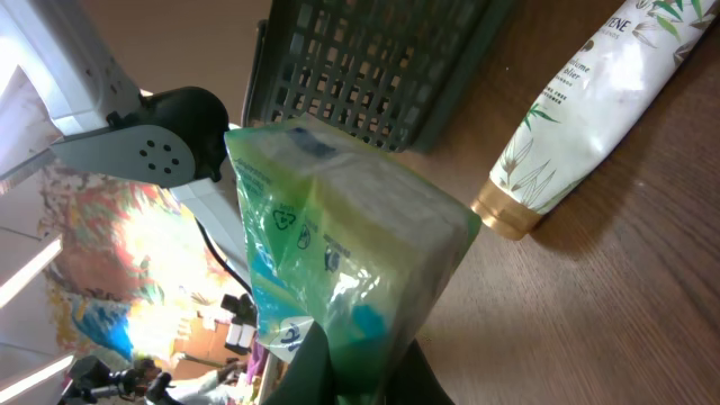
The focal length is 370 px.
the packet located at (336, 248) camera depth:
78 mm
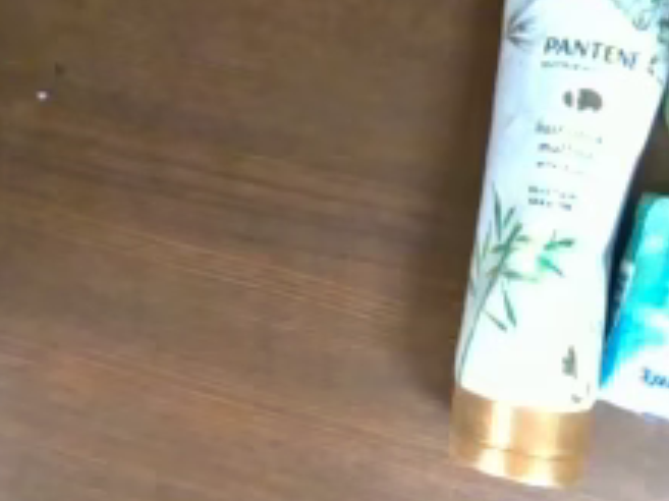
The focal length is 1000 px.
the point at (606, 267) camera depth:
344 mm
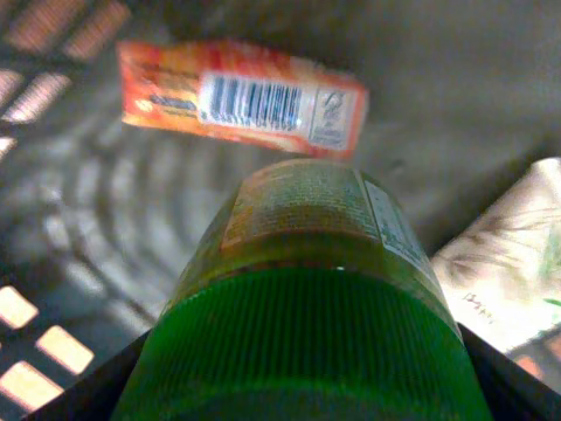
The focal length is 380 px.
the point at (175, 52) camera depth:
117 mm
